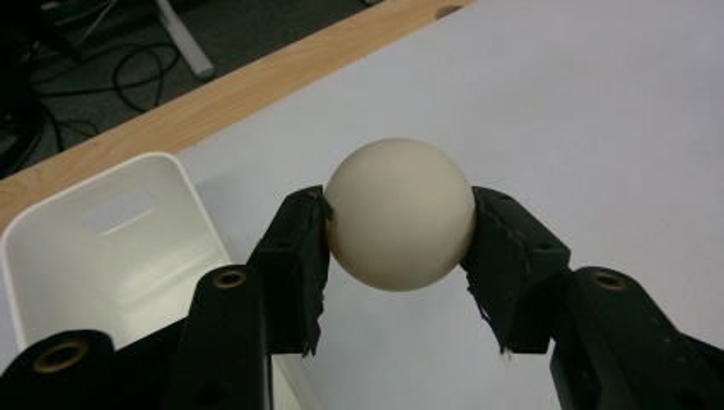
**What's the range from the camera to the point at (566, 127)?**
33.9 centimetres

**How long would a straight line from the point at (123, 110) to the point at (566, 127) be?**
141.7 centimetres

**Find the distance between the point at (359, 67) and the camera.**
39.3 centimetres

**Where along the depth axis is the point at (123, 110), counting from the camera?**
128.6 centimetres

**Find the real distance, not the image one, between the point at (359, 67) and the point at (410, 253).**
34.4 centimetres

